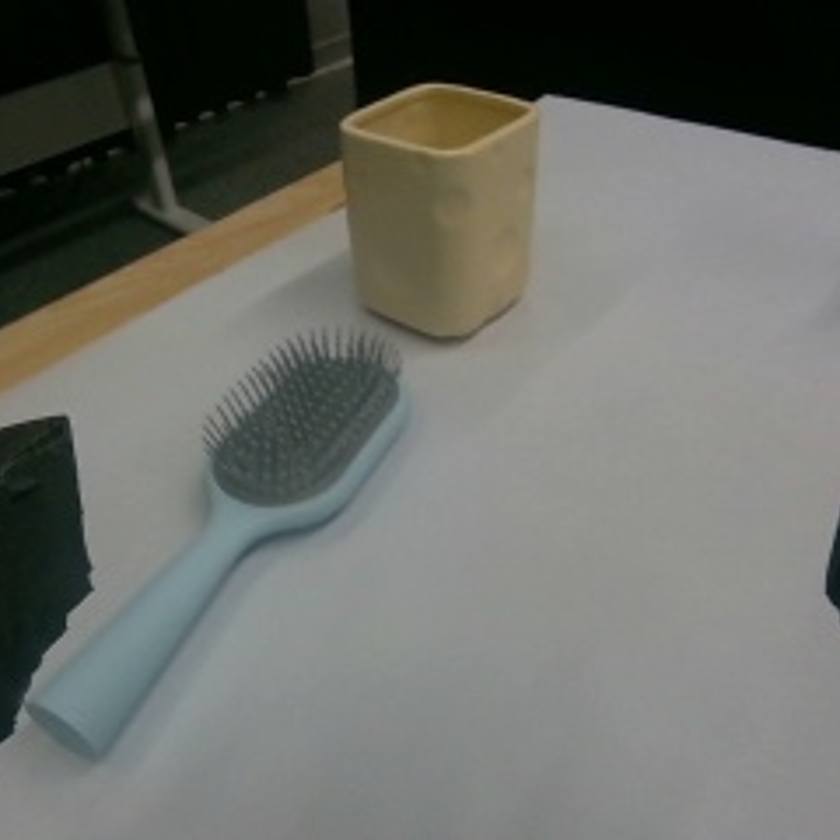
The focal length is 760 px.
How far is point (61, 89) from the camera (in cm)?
166.1
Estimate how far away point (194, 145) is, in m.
2.29
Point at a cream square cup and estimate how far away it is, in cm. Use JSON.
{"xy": [439, 211], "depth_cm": 37.1}
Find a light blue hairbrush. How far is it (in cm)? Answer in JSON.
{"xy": [267, 481], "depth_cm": 32.0}
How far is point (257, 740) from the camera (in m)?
0.26
